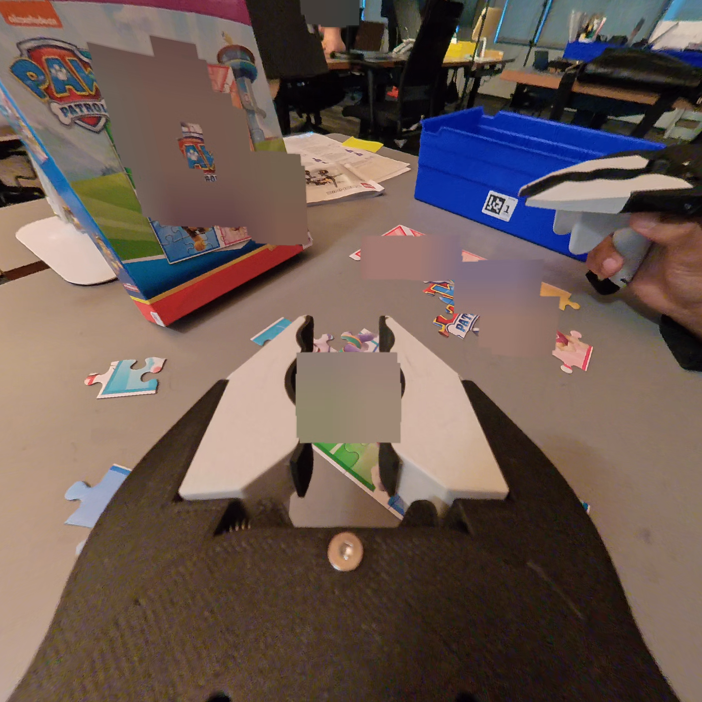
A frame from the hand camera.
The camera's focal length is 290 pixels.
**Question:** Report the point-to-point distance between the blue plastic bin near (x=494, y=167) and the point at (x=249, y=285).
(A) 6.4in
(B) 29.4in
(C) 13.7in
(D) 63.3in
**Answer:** C

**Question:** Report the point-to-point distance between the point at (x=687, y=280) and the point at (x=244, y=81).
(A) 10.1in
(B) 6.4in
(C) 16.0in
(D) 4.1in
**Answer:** C

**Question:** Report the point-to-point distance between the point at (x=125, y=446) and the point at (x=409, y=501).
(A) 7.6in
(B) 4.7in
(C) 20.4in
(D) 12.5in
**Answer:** A

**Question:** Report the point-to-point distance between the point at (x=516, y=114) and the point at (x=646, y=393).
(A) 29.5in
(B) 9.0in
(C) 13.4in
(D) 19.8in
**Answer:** D

